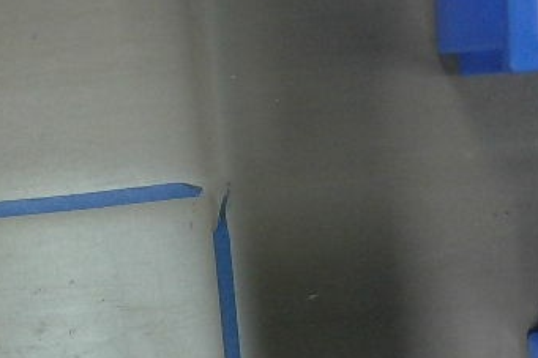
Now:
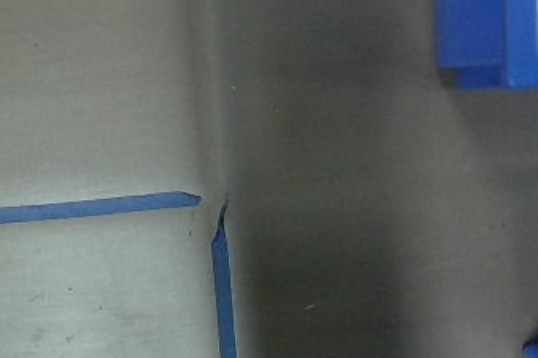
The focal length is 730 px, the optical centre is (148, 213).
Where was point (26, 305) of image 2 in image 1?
[28, 298]
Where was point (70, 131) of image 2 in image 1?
[69, 123]
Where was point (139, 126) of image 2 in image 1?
[139, 118]
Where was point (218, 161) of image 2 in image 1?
[219, 152]
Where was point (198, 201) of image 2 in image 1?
[198, 191]
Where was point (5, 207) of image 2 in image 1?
[6, 200]
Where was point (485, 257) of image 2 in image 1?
[488, 245]
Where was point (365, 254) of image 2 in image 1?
[367, 243]
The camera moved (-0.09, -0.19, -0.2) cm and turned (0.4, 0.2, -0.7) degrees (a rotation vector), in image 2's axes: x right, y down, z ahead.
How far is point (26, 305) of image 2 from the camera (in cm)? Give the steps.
Match in image 1: (28, 298)
Lens distortion: small
With the camera's turn undone = (28, 298) rotated by (-0.4, -0.2, 0.7) degrees = (24, 302)
Parallax in y = 302 - 305 = -3 px, too small to triangulate
Depth by eye ≈ 46.8 cm
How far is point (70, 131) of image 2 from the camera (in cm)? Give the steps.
Match in image 1: (69, 123)
Lens distortion: small
With the camera's turn undone = (69, 123) rotated by (-0.4, -0.2, 0.7) degrees = (68, 127)
Parallax in y = 127 - 131 = -4 px, too small to triangulate
Depth by eye ≈ 44.8 cm
